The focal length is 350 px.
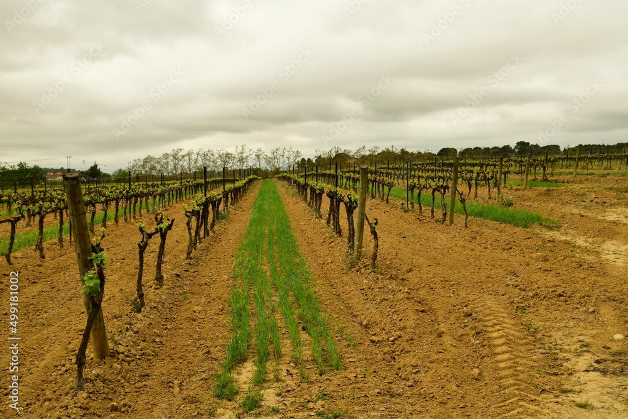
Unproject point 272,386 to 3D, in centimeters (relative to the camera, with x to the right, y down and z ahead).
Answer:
(-55, 238, 466)

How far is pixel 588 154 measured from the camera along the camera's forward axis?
121 ft

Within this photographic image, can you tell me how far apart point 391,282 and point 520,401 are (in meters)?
3.86

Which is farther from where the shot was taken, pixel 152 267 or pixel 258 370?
pixel 152 267

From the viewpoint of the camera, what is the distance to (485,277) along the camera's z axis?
8.04 meters

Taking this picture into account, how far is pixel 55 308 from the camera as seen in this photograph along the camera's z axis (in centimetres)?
700

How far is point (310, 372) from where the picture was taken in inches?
195

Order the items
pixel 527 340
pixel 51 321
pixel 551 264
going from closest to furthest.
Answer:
pixel 527 340
pixel 51 321
pixel 551 264

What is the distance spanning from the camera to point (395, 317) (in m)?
6.34

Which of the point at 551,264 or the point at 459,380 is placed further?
the point at 551,264

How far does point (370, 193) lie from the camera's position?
87.2 feet

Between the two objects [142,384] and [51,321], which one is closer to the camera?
[142,384]

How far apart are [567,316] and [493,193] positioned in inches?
681

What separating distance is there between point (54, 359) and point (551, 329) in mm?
7754

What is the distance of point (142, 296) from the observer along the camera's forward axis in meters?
6.79

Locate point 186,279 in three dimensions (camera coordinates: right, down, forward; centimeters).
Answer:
(-327, 179, 892)

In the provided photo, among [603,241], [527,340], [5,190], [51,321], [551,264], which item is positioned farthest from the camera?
[5,190]

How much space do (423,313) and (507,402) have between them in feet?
7.86

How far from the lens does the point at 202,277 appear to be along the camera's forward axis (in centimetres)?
921

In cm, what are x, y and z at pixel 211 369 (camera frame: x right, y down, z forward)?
(-150, 233, 507)

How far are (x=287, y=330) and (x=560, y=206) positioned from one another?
15.3m

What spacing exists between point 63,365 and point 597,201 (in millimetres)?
19329

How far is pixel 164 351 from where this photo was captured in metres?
5.69
